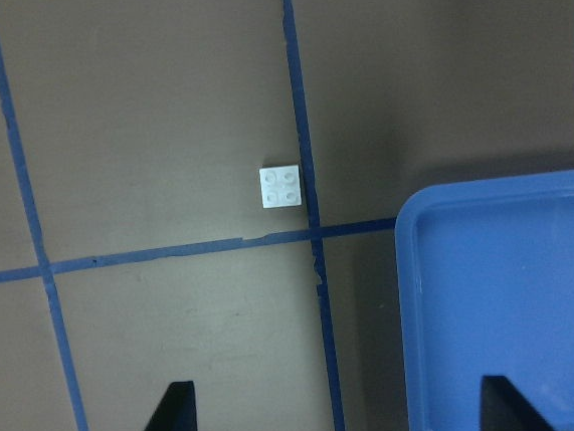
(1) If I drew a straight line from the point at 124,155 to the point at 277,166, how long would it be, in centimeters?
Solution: 13.0
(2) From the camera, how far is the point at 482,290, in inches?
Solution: 16.2
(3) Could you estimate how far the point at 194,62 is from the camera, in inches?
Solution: 15.2
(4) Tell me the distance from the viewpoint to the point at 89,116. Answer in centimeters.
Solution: 39.4
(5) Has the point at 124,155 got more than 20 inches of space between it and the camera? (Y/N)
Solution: N
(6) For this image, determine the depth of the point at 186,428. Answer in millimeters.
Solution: 134
